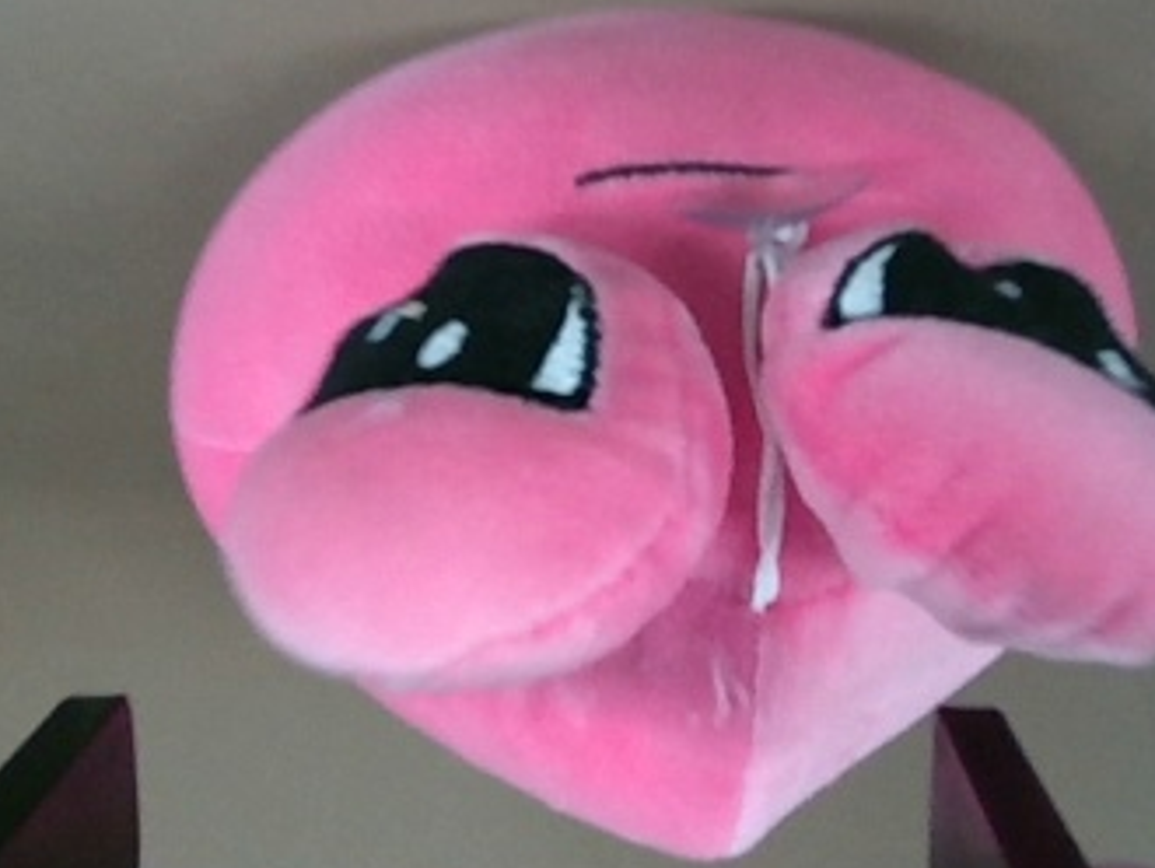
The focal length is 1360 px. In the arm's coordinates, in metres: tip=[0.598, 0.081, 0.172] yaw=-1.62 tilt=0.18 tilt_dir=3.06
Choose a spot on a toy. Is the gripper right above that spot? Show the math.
Toy: at (666, 390)
Spot straight below the gripper: (590, 288)
Gap right in the picture ≈ 0.015 m
Gap up in the picture ≈ 0.048 m (measured in the arm's xy plane; from this camera angle, the point appears below the landing spot)
Picture right, in the arm's axes = (cos(yaw), sin(yaw)) = (cos(-1.62), sin(-1.62)) = (-0.049, -0.999)
Picture up, in the arm's axes = (-sin(yaw), cos(yaw)) = (0.999, -0.049)
Move = gap right × picture right + gap up × picture up = 0.015 × (-0.049, -0.999) + 0.048 × (0.999, -0.049) = (0.047, -0.017) m
Goal = tip + move = (0.598, 0.081) + (0.047, -0.017) = (0.645, 0.064) m
Distance to move = √(0.047² + (-0.017)²) = 0.050 m
Lined up (within 0.02 m)? 0.050 ≥ 0.02, so no
